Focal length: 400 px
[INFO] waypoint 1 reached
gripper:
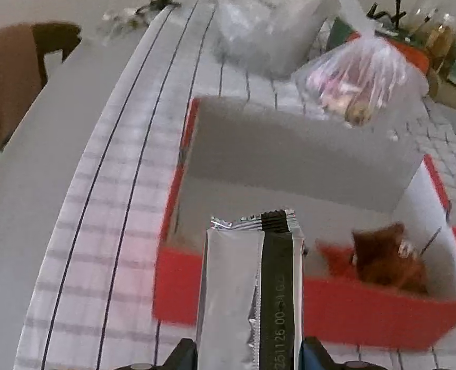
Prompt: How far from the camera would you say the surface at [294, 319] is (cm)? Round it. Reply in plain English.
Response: From the viewpoint of this photo, the surface at [294, 319] is 13 cm away.

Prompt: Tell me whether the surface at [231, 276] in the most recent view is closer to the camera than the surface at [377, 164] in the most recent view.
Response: Yep

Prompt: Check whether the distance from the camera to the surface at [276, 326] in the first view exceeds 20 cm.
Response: Nope

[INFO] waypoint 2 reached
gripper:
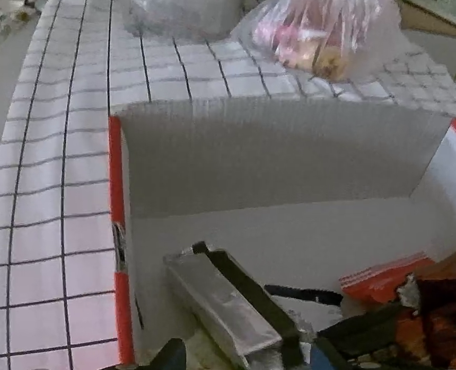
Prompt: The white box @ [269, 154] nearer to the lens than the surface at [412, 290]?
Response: Nope

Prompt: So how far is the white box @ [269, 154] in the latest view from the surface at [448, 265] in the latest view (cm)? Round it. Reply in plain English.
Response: The white box @ [269, 154] in the latest view and the surface at [448, 265] in the latest view sit about 15 cm from each other.

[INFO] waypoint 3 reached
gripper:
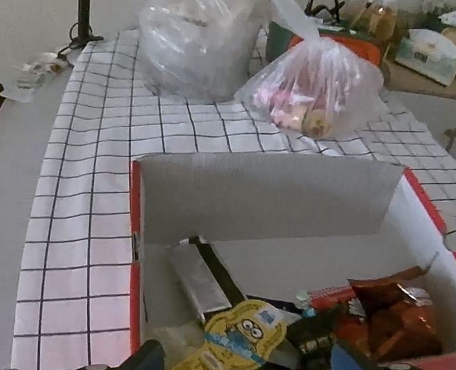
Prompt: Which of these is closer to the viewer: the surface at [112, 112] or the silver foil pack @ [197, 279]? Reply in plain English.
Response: Comparing the surface at [112, 112] and the silver foil pack @ [197, 279], the smaller distance from the camera belongs to the silver foil pack @ [197, 279].

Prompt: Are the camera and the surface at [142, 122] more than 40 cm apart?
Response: Yep

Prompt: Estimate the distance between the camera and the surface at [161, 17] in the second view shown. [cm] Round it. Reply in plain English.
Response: The surface at [161, 17] in the second view shown sits 53 cm from the camera.

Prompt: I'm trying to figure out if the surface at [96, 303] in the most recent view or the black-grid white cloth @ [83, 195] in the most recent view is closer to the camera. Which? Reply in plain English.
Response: Looking at the surface at [96, 303] in the most recent view and the black-grid white cloth @ [83, 195] in the most recent view, what sits nearer the lens is the surface at [96, 303] in the most recent view.

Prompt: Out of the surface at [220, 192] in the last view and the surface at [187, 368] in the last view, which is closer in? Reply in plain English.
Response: Of the surface at [187, 368] in the last view and the surface at [220, 192] in the last view, the one nearer the lens is the surface at [187, 368] in the last view.

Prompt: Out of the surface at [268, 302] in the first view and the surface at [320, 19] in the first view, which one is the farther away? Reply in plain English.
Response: From the camera's viewpoint, the farther of the surface at [268, 302] in the first view and the surface at [320, 19] in the first view is the surface at [320, 19] in the first view.

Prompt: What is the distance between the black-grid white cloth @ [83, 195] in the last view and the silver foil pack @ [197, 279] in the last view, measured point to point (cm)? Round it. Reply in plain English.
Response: The estimated distance from the silver foil pack @ [197, 279] in the last view to the black-grid white cloth @ [83, 195] in the last view is 20 cm.

